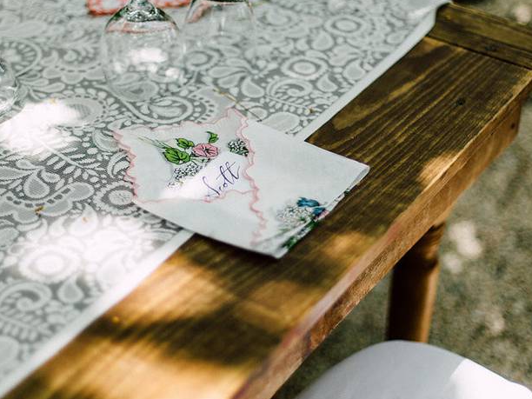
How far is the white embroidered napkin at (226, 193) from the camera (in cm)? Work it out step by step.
Endpoints: (118, 131), (323, 217)
Physical size ≈ 26.7 cm
Size in pixels = √((323 - 118)² + (217 - 131)²) = 222 px
Focal length ≈ 790 px
Depth = focal length × physical size / size in pixels = 790 × 26.7 / 222 = 95.0 cm
